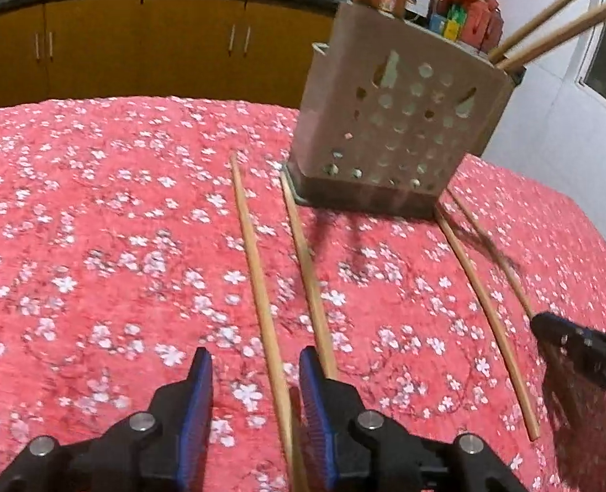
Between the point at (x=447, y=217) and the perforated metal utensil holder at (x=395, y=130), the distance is five inches.
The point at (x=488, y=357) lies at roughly seven inches from the camera.
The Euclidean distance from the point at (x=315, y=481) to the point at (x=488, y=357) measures five inches.
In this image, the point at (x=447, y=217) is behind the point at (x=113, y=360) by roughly seven inches.
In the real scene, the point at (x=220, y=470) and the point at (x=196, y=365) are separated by two inches, point to point.
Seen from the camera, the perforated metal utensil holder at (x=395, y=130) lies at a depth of eight inches.
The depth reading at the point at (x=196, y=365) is four inches.
